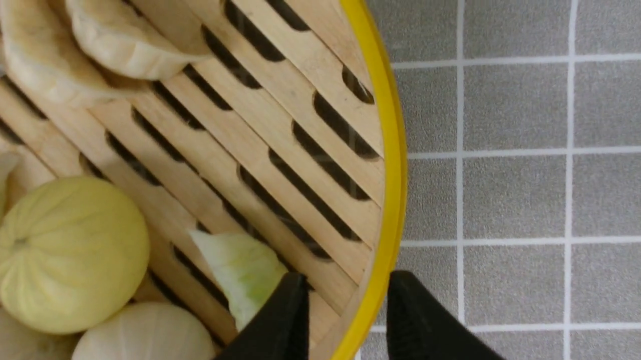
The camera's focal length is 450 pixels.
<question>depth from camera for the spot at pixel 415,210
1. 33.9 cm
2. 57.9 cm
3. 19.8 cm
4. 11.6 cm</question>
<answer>3</answer>
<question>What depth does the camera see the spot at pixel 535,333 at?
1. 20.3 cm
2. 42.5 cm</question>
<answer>1</answer>
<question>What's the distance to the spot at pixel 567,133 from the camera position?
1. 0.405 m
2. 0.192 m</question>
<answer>2</answer>
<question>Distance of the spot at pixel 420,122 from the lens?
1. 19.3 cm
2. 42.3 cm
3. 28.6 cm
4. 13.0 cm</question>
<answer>1</answer>
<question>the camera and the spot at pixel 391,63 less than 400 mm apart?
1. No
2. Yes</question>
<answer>2</answer>
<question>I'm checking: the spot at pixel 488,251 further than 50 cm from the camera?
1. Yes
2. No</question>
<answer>2</answer>
